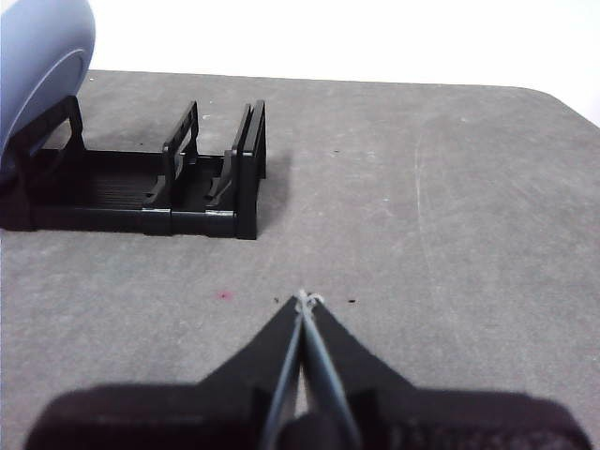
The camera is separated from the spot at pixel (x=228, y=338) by 26 cm.
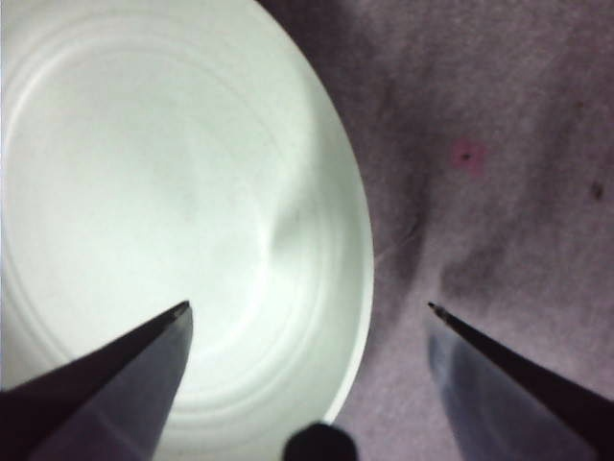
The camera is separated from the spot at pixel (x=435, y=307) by 13 cm.
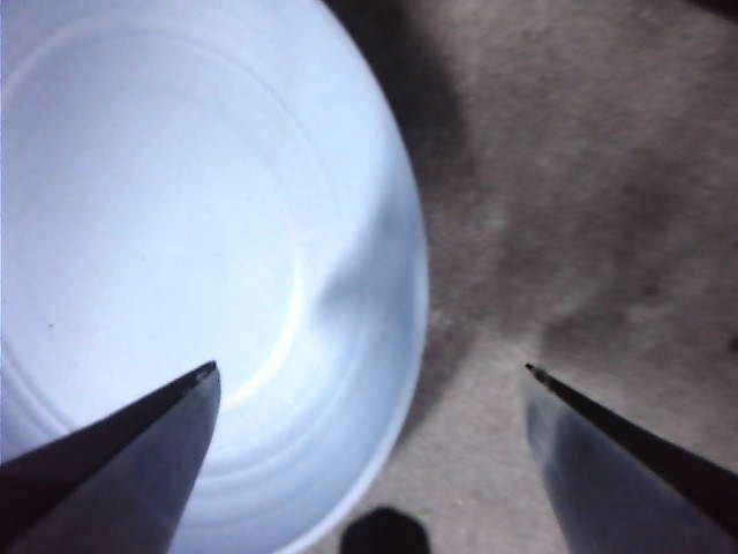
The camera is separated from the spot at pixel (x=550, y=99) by 13 cm.
